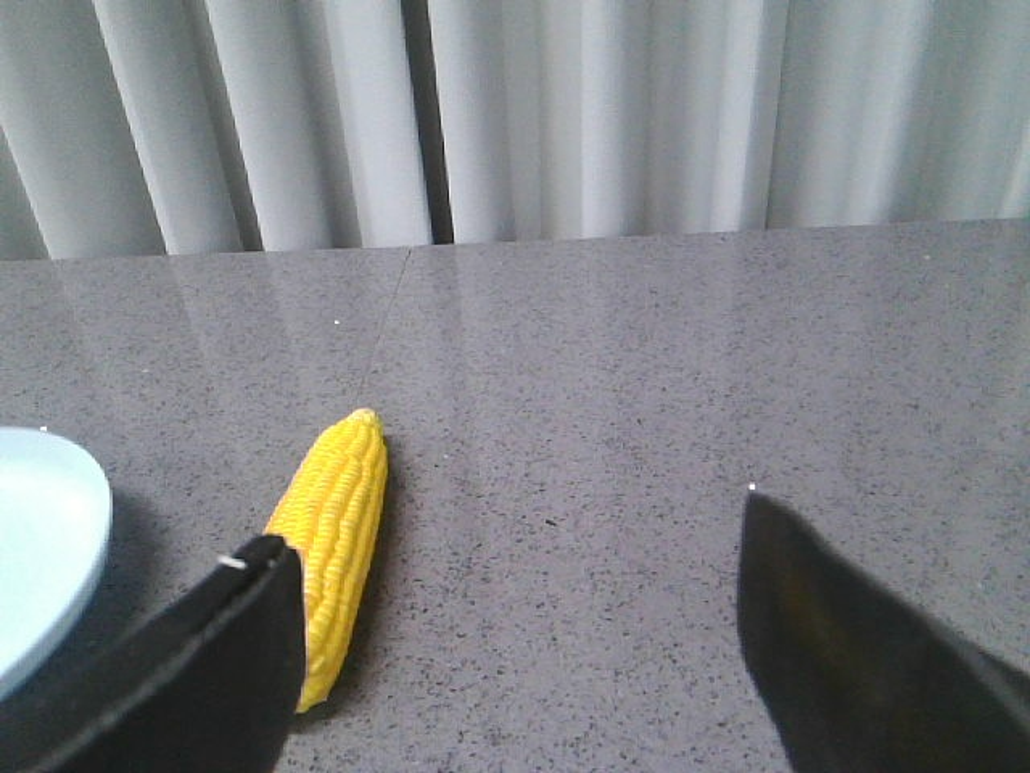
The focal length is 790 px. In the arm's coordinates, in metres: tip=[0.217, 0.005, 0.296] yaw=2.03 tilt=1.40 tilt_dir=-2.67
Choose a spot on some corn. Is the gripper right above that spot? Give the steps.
Corn: at (327, 514)
Spot straight below the gripper: below the image
Offset right in the image ~ -0.097 m
Offset up in the image ~ 0.181 m
Image right, in the arm's axes = (cos(yaw), sin(yaw)) = (cos(2.03), sin(2.03)) = (-0.443, 0.896)
Image up, in the arm's axes = (-sin(yaw), cos(yaw)) = (-0.896, -0.443)
Move = offset right * image right + offset up * image up = -0.097 * (-0.443, 0.896) + 0.181 * (-0.896, -0.443) = (-0.119, -0.167) m
Goal = tip + move = (0.217, 0.005) + (-0.119, -0.167) = (0.098, -0.162) m
Length of the move = sqrt((-0.119)**2 + (-0.167)**2) = 0.205 m
Lined up (within 0.02 m)? 0.205 >= 0.02, so no
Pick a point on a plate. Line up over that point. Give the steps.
Plate: at (55, 491)
Spot straight below the gripper: below the image
Offset right in the image ~ -0.260 m
Offset up in the image ~ 0.244 m
Image right, in the arm's axes = (cos(yaw), sin(yaw)) = (cos(2.03), sin(2.03)) = (-0.443, 0.896)
Image up, in the arm's axes = (-sin(yaw), cos(yaw)) = (-0.896, -0.443)
Move = offset right * image right + offset up * image up = -0.260 * (-0.443, 0.896) + 0.244 * (-0.896, -0.443) = (-0.103, -0.341) m
Goal = tip + move = (0.217, 0.005) + (-0.103, -0.341) = (0.114, -0.336) m
Length of the move = sqrt((-0.103)**2 + (-0.341)**2) = 0.356 m
Lined up before moving (within 0.02 m)? 0.356 >= 0.02, so no
